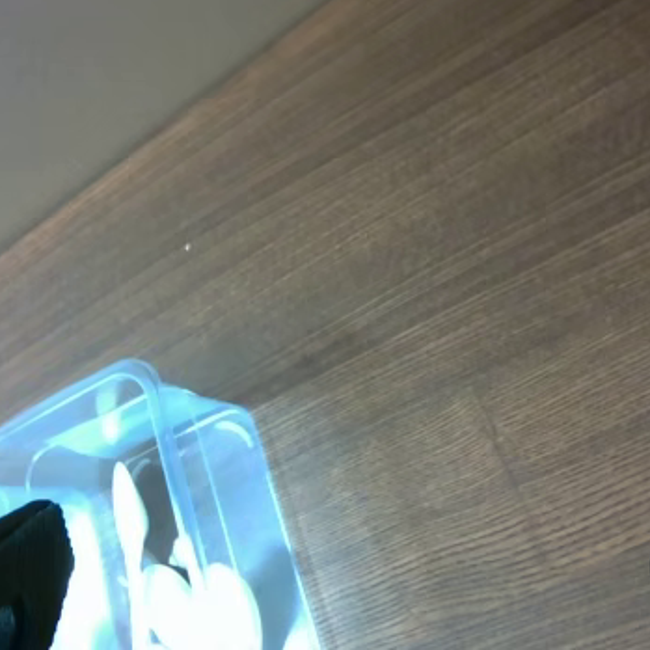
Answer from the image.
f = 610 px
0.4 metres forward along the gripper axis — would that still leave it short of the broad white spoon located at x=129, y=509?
No
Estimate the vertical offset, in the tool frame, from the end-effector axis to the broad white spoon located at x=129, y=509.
Down 19.9 centimetres
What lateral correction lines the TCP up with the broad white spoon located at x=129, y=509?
Left 14.8 centimetres
